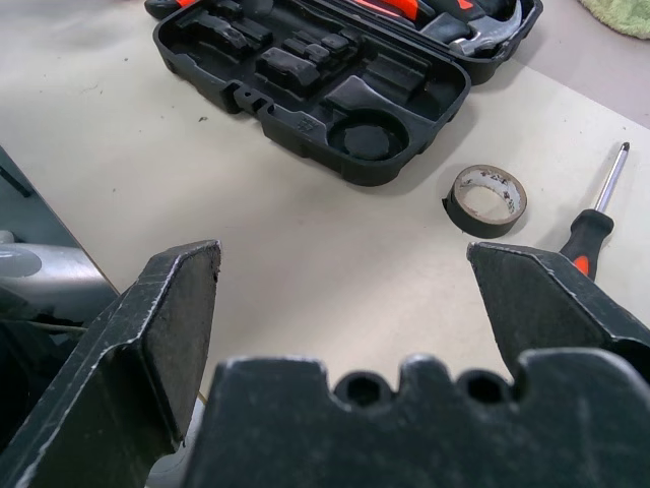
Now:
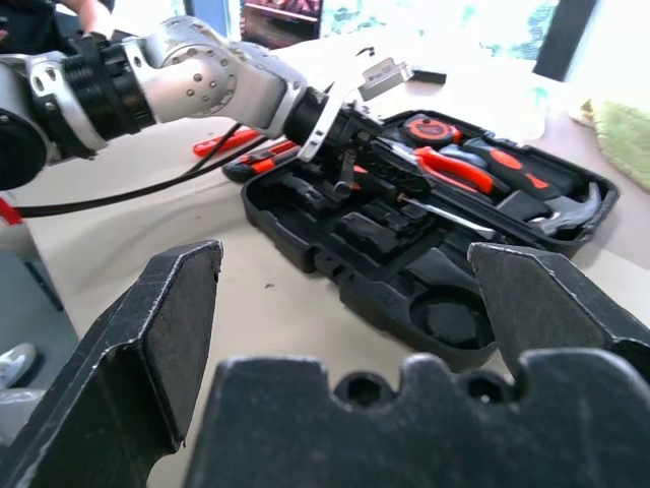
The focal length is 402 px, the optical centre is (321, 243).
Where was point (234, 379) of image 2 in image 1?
on the gripper
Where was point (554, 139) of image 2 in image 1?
out of view
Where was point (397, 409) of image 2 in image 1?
on the gripper
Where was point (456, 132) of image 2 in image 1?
out of view
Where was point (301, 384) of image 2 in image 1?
on the gripper
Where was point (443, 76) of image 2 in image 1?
out of view
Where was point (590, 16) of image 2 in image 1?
out of view
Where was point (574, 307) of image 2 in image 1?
on the gripper
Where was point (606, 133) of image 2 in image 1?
out of view
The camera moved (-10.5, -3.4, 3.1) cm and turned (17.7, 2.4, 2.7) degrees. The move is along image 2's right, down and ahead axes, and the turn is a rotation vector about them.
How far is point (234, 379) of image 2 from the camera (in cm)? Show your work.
In image 1: it moves with the camera, so can't triangulate
Depth by eye ≈ 5.1 cm
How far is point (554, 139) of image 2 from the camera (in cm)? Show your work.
In image 1: out of view, so can't triangulate
Depth by eye ≈ 48.8 cm
